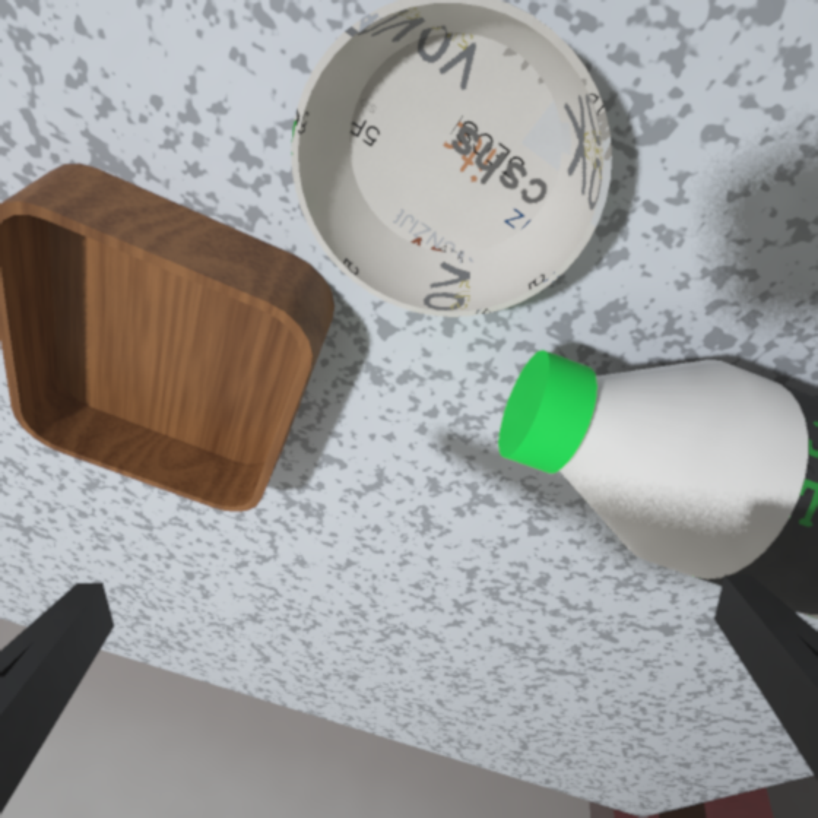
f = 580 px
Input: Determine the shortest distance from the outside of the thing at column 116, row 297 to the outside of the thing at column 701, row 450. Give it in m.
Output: 0.056
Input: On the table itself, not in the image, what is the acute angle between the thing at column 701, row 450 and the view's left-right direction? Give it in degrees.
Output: 18
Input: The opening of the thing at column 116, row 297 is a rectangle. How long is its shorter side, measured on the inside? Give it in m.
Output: 0.083
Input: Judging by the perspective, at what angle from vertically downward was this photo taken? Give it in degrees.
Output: 44
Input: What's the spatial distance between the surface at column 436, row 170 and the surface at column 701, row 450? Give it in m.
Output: 0.091
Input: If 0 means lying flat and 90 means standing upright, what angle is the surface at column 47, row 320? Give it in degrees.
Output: 88
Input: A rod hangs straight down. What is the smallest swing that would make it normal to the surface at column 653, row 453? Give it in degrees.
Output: 46
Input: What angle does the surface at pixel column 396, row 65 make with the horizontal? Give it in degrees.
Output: 0
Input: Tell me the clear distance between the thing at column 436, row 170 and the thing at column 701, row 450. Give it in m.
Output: 0.015
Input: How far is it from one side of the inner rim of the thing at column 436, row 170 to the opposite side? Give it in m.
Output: 0.065
